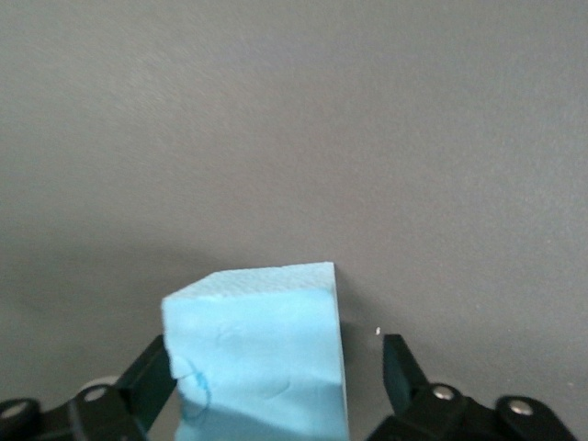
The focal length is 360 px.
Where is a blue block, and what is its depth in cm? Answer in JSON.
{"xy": [254, 335], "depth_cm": 11.7}
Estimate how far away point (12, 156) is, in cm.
18.3
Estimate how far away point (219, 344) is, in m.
0.118
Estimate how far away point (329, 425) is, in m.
0.116
